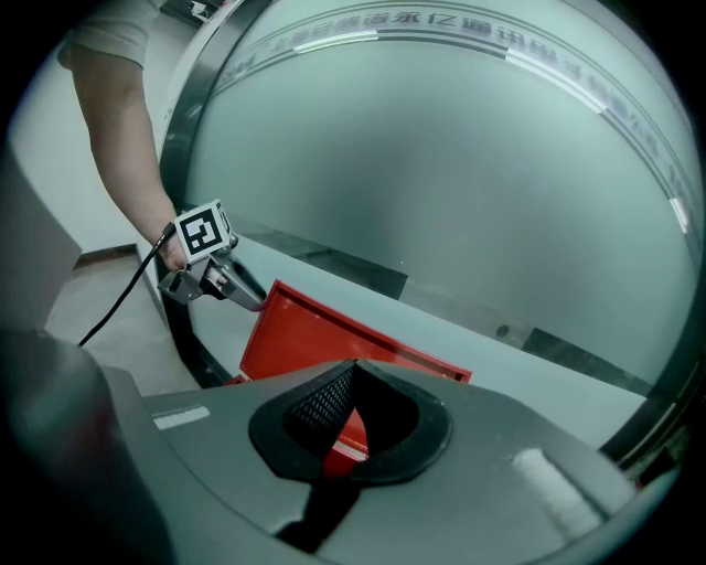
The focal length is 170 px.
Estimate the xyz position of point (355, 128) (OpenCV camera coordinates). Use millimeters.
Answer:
(0, -237, 205)

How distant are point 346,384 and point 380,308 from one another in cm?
18.0

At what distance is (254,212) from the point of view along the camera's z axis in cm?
31.9

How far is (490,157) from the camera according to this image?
0.507 ft

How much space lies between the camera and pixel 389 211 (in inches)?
8.87

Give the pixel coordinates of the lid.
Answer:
[320,342]

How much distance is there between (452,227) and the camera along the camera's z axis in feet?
0.66

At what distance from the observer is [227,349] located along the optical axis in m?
0.47

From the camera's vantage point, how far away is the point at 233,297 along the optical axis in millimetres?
227

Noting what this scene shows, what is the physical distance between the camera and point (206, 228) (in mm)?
172

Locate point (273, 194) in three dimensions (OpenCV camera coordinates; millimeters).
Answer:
(-164, -171, 289)

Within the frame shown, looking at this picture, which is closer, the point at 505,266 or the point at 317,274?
the point at 505,266

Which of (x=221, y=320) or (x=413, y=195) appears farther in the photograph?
(x=221, y=320)

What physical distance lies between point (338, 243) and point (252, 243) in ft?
0.71

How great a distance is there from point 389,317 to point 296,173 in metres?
0.30

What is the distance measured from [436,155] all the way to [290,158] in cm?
24.7

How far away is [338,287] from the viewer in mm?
286
